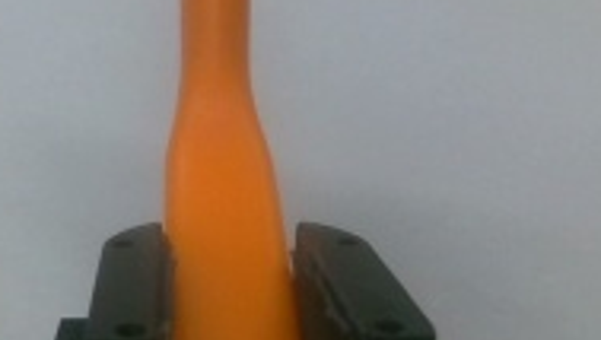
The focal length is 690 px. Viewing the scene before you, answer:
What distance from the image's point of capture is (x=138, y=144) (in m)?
0.229

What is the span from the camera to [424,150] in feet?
0.784

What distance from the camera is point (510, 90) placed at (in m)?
0.264

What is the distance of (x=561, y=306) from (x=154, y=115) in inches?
5.47

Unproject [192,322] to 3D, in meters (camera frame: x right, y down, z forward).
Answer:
(-0.014, 0.020, 0.089)

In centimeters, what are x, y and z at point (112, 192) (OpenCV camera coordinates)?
(-5.9, 0.7, 21.4)

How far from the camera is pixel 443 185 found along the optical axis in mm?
229

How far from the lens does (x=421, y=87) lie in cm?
26.1

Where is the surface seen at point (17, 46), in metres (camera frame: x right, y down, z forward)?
(-0.110, -0.049, 0.261)

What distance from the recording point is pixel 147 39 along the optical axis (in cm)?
26.8

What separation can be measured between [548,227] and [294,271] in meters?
0.141

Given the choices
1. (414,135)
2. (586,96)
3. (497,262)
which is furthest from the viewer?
(586,96)

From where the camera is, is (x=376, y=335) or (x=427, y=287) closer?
(x=376, y=335)

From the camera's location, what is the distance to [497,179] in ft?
0.764

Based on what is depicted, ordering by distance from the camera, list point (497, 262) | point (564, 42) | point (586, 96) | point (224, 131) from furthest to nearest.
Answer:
point (564, 42), point (586, 96), point (497, 262), point (224, 131)

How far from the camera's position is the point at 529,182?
233 mm

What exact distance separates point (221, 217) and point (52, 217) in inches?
4.86

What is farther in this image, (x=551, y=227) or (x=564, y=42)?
(x=564, y=42)

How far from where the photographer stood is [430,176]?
23.1 centimetres

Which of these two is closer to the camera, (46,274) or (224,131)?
(224,131)

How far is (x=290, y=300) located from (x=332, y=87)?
16.8cm
